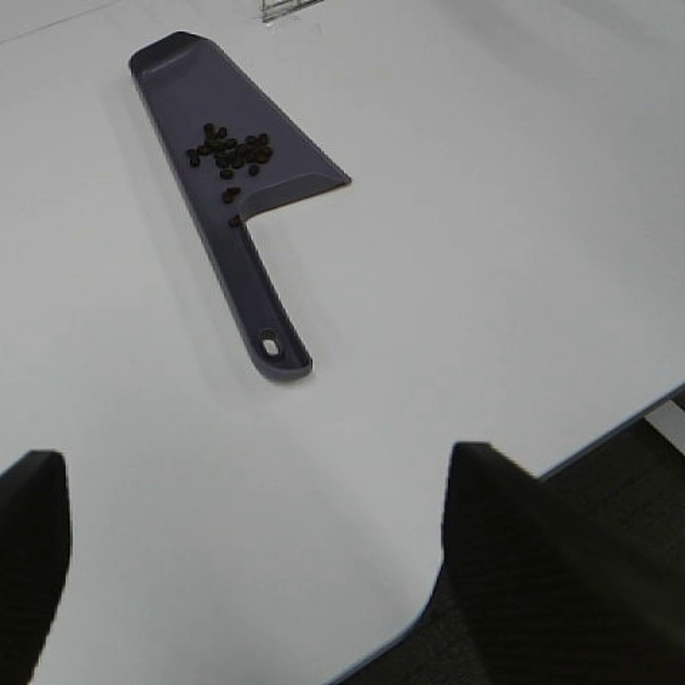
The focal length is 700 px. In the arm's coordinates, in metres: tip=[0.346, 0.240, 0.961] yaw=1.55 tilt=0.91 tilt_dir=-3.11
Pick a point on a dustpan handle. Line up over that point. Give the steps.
Dustpan handle: at (263, 307)
Where the gripper would land: (273, 652)
Offset right in the image ≈ -0.004 m
Offset up in the image ≈ 0.188 m
Image right, in the arm's axes = (cos(yaw), sin(yaw)) = (cos(1.55), sin(1.55)) = (0.021, 1.000)
Image up, in the arm's axes = (-sin(yaw), cos(yaw)) = (-1.000, 0.021)
Move = offset right × image right + offset up × image up = -0.004 × (0.021, 1.000) + 0.188 × (-1.000, 0.021) = (-0.188, 0.000) m
New position = tip + move = (0.346, 0.240) + (-0.188, 0.000) = (0.158, 0.240) m
Length of the move = √((-0.188)² + 0.000²) = 0.188 m
Lined up already (within 0.02 m)? 0.188 ≥ 0.02, so no
